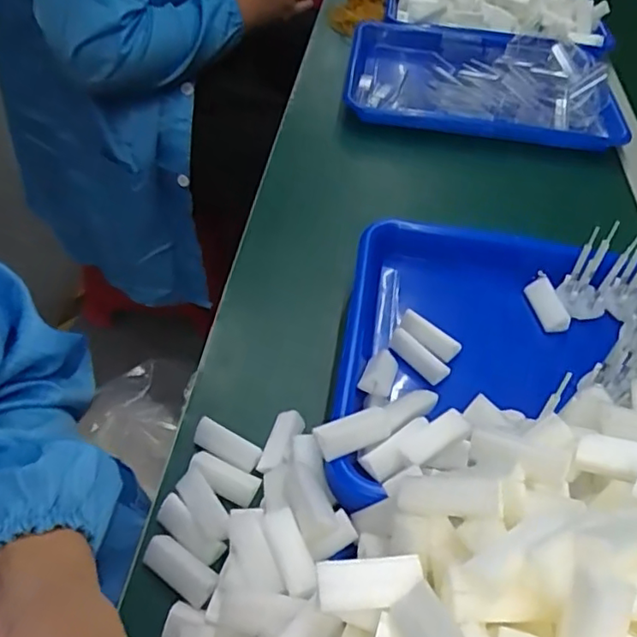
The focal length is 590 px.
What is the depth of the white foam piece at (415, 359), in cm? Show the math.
Edges: (392, 335), (444, 379)
Actual span ≈ 4.8 cm
Span in pixels = √((444 - 392)² + (379 - 335)²) = 68 px
Distance = focal length × actual span / span in pixels = 590 × 4.8 / 68 = 41.6 cm
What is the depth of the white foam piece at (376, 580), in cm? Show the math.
Edges: (317, 585), (423, 577)
Actual span ≈ 4.5 cm
Span in pixels = √((423 - 317)² + (585 - 577)²) = 106 px
Distance = focal length × actual span / span in pixels = 590 × 4.5 / 106 = 25.0 cm
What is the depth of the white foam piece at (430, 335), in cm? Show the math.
Edges: (402, 314), (456, 355)
Actual span ≈ 4.9 cm
Span in pixels = √((456 - 402)² + (355 - 314)²) = 68 px
Distance = focal length × actual span / span in pixels = 590 × 4.9 / 68 = 42.5 cm
